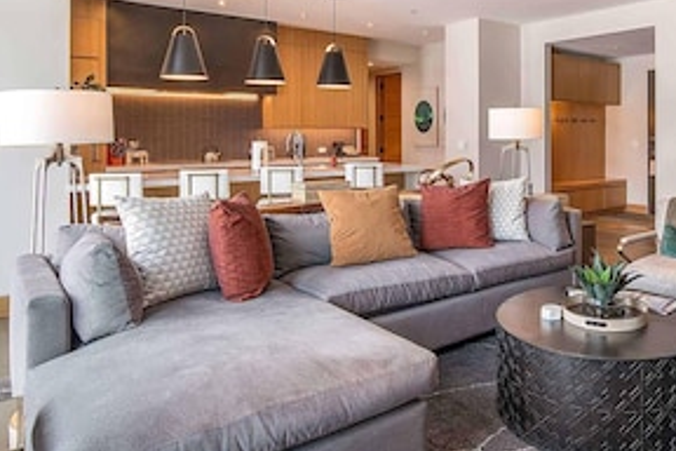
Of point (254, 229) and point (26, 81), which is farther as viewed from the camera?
point (26, 81)

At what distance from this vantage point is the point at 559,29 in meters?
6.93

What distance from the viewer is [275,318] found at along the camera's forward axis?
109 inches

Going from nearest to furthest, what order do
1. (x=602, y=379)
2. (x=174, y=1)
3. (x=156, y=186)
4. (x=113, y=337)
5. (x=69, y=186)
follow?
(x=602, y=379) → (x=113, y=337) → (x=69, y=186) → (x=156, y=186) → (x=174, y=1)

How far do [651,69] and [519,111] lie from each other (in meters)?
4.86

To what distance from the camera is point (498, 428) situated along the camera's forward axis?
267 centimetres

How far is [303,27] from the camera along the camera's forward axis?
8475 millimetres

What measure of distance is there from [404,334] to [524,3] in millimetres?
4528

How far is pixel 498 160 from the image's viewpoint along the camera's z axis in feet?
25.0

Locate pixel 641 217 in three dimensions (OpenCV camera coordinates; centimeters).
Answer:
(449, -8, 803)

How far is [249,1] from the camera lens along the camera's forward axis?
702 centimetres

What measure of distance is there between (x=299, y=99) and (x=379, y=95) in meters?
2.75

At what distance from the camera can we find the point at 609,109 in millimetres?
8826

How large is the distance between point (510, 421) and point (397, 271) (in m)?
1.11

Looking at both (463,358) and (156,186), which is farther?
(156,186)

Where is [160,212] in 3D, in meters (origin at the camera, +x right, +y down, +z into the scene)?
(-0.80, -0.10, 3.19)

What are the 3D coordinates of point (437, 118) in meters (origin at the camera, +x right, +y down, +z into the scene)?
(1.72, -1.81, 9.75)

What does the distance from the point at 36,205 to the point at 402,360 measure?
2900mm

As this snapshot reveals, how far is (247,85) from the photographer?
831 cm

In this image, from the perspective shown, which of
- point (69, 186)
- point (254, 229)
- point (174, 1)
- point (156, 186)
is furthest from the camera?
point (174, 1)

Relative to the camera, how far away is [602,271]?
2.58 meters

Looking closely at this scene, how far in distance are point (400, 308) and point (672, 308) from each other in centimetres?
145
